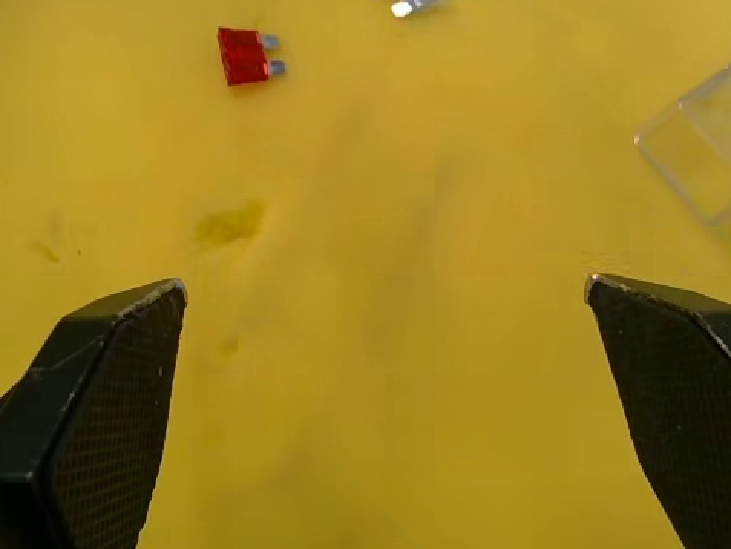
The depth gap between point x=85, y=514 and the farther point x=413, y=200 is 10.9 cm.
Measured from the camera, the closer of point x=681, y=529 and point x=345, y=155 is point x=681, y=529.
Out of point x=463, y=42 and point x=298, y=447, closest to the camera is point x=298, y=447.
